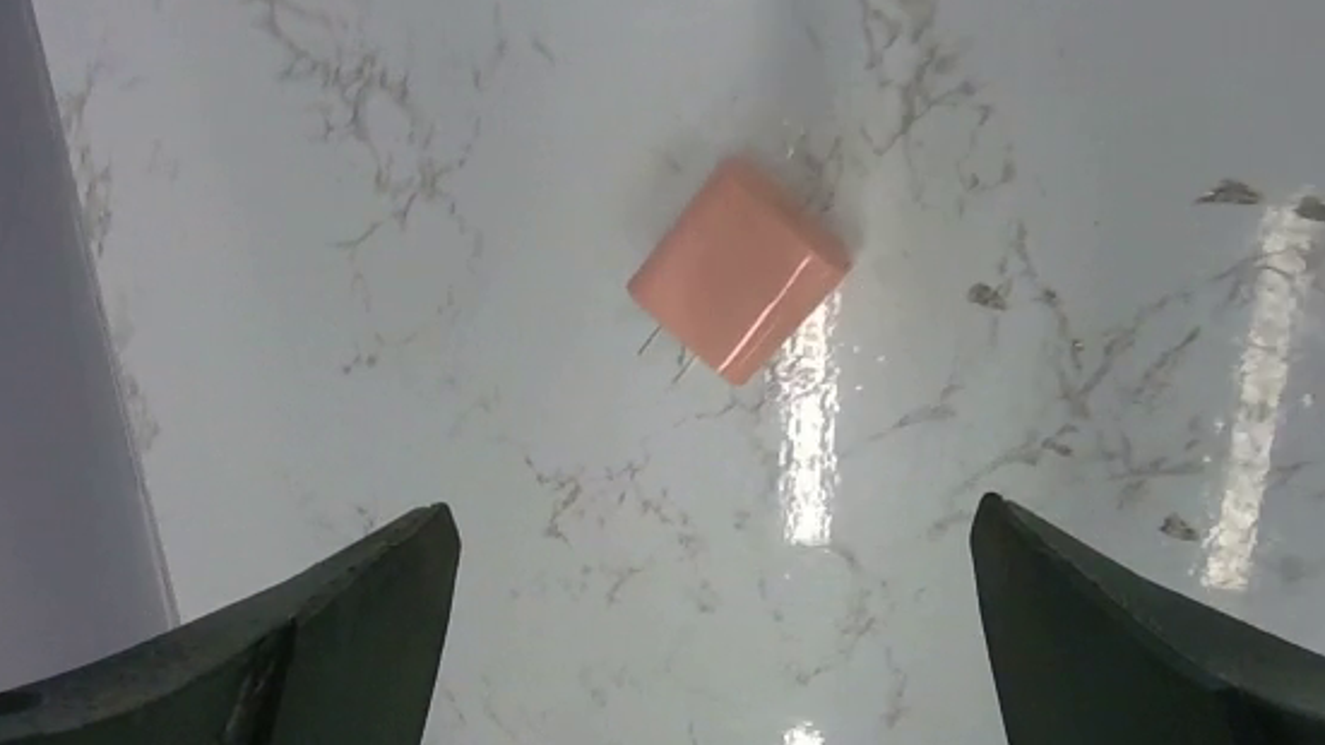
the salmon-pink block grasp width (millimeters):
45
